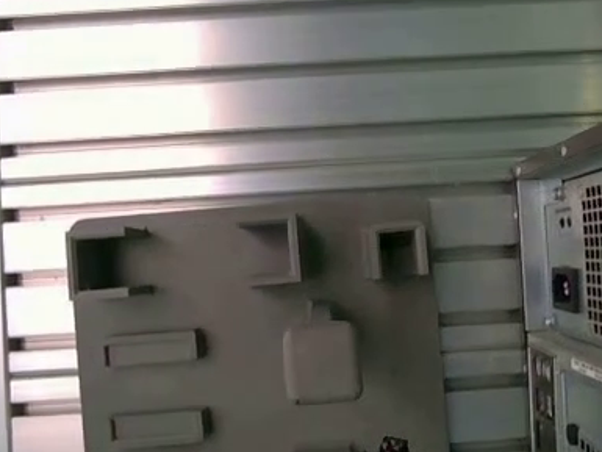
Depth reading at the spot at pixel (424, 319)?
Around 369 mm
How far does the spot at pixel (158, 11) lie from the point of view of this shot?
Around 391 mm
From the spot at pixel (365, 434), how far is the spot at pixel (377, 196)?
Around 143 mm
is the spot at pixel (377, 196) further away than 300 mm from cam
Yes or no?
Yes
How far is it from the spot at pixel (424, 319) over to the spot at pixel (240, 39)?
Around 206 mm
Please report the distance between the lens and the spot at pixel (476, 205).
Around 377 mm
